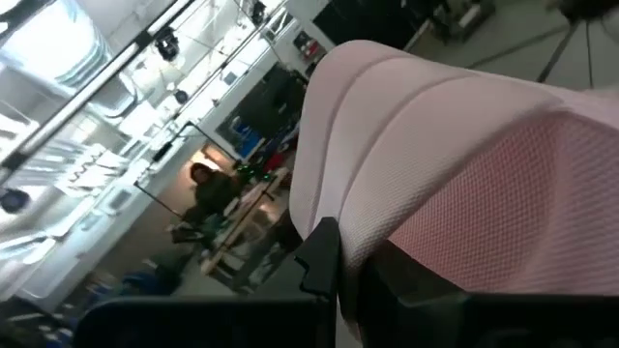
[INFO] depth to the spot at (178, 45): 4.39 meters
[INFO] depth to the spot at (343, 308): 0.09 meters
[INFO] depth to the spot at (204, 264): 2.91 meters
